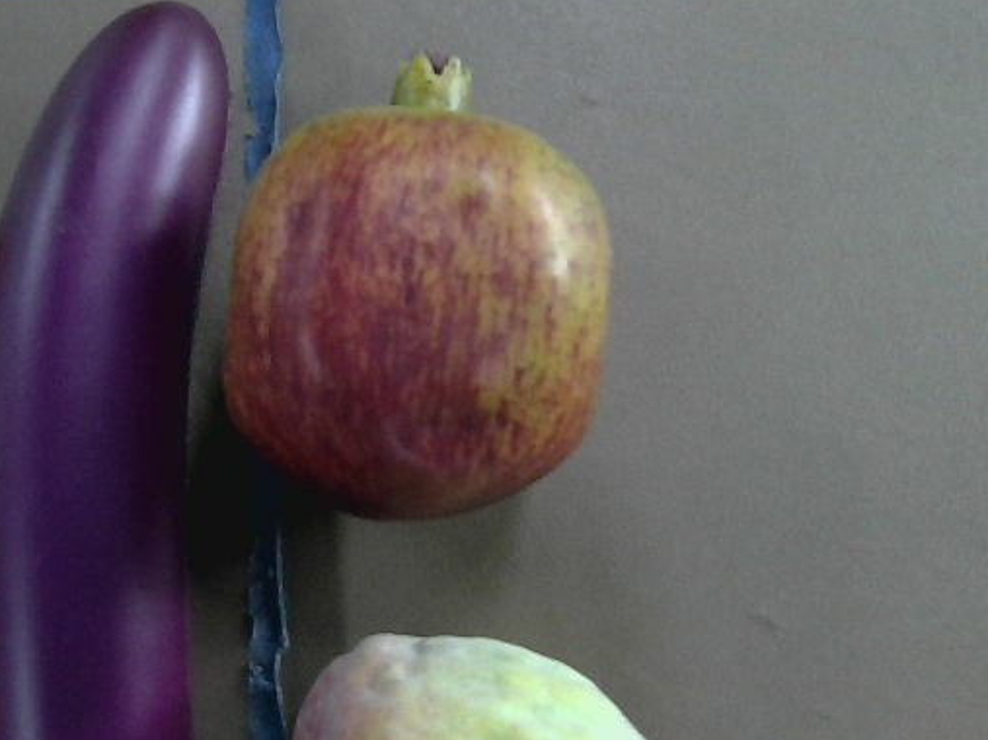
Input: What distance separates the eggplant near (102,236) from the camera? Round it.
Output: Its depth is about 7 inches.
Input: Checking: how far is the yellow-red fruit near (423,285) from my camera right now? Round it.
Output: 5 inches or so.
